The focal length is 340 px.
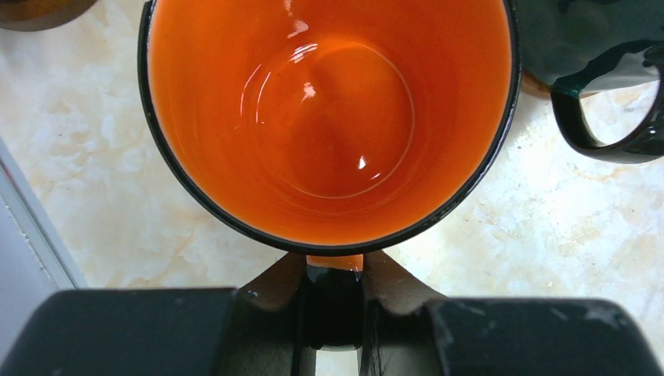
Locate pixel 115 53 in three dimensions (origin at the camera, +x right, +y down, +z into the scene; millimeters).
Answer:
(-119, -72, 179)

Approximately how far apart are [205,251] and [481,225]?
0.502ft

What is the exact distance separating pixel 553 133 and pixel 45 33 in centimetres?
27.8

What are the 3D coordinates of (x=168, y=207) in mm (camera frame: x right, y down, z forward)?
(-93, 11, 185)

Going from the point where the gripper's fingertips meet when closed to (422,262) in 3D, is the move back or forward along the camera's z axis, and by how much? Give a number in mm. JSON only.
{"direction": "forward", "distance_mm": 37}

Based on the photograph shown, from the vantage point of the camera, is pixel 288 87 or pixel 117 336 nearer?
pixel 117 336

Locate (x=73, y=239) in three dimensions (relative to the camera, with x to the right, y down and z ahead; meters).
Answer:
(-0.148, 0.029, 0.187)

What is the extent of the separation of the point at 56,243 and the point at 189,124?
0.528 ft

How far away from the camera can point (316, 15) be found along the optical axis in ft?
0.415

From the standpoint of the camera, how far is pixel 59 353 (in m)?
0.030

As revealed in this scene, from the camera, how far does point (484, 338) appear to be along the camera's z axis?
0.036 m

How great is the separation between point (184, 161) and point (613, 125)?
21.1 centimetres

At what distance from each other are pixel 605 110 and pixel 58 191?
0.988 ft

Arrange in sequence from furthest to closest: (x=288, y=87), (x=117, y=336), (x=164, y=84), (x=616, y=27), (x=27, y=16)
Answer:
(x=27, y=16) > (x=288, y=87) > (x=616, y=27) > (x=164, y=84) > (x=117, y=336)

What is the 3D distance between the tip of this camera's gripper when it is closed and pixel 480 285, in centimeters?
9.4

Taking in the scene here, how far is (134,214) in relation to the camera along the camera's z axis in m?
0.186

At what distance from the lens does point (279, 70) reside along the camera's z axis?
138 mm

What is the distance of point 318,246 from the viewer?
7.9 cm

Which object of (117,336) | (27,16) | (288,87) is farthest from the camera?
(27,16)

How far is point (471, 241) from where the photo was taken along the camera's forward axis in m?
0.185

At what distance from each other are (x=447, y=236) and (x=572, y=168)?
0.252 ft

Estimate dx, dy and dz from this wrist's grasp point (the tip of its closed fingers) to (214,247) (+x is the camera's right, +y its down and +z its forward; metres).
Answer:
(-0.068, 0.013, 0.038)

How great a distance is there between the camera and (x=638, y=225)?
18.3 centimetres

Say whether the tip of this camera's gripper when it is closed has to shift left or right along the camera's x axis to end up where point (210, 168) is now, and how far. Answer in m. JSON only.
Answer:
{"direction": "left", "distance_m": 0.034}

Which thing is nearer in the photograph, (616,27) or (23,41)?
(616,27)

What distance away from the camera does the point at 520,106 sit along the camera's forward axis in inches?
7.04

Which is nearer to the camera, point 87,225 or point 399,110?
point 399,110
